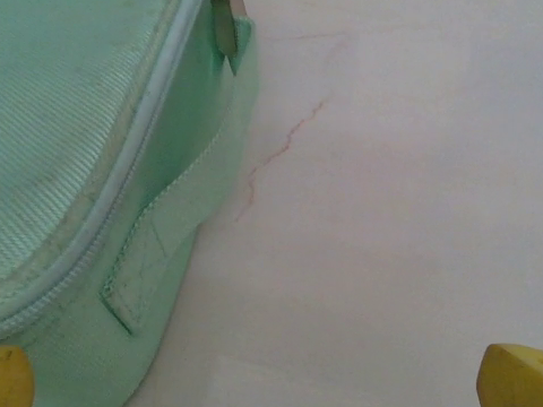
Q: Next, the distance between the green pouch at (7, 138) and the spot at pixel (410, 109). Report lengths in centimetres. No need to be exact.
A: 20 centimetres
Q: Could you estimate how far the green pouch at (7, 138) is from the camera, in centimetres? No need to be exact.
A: 13 centimetres
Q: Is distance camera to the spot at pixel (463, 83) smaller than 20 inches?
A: Yes
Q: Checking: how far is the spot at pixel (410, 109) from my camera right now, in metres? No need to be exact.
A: 0.26 metres
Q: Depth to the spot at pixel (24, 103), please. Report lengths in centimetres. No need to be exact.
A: 14 centimetres
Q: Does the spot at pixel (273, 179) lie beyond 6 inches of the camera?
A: Yes
